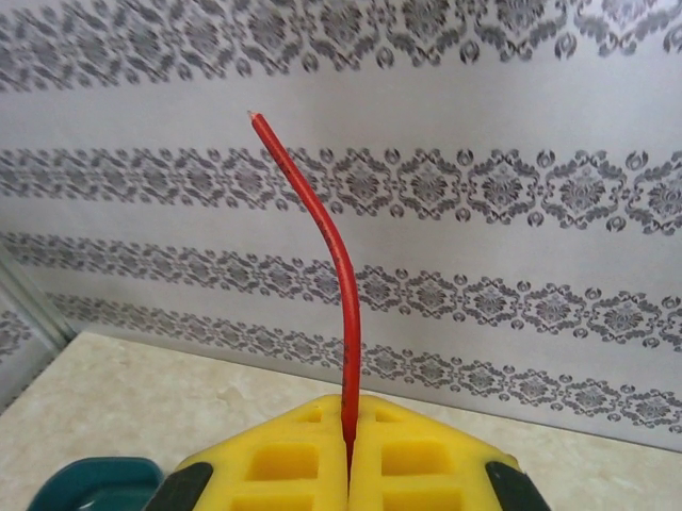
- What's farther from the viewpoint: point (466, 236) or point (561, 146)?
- Point (466, 236)
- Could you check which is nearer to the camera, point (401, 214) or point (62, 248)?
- Point (401, 214)
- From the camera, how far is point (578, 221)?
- 33.9 centimetres
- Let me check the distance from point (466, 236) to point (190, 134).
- 28.1 centimetres
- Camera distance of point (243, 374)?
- 65.5 centimetres
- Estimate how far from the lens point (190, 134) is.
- 40.6 centimetres
